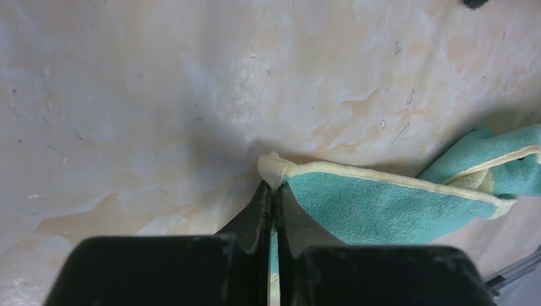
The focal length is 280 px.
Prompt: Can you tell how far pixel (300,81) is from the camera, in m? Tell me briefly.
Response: Relative to the camera, pixel (300,81) sits at a depth of 0.134 metres.

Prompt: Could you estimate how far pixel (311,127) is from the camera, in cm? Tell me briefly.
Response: The estimated depth of pixel (311,127) from the camera is 14.9 centimetres.

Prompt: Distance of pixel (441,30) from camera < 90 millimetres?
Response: No.

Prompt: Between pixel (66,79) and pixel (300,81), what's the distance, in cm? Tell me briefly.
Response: distance from pixel (66,79) to pixel (300,81) is roughly 9.4 centimetres

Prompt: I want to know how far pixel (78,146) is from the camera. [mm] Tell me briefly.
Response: Pixel (78,146) sits 103 millimetres from the camera.

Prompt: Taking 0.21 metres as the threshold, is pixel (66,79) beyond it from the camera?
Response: No.

